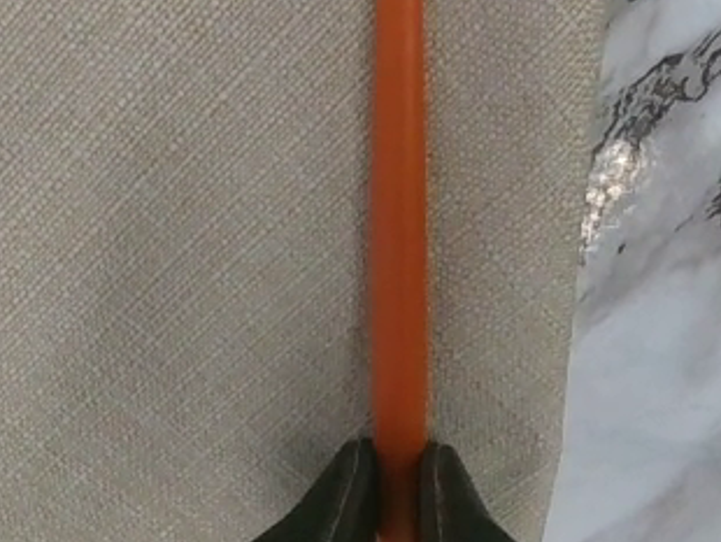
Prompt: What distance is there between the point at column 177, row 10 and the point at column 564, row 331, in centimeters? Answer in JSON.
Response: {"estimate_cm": 7.2}

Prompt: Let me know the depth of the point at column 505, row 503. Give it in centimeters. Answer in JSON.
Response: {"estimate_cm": 15.1}

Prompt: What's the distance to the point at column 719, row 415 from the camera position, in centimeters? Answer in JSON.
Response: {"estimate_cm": 14.7}

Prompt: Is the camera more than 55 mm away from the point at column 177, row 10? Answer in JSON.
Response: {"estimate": true}

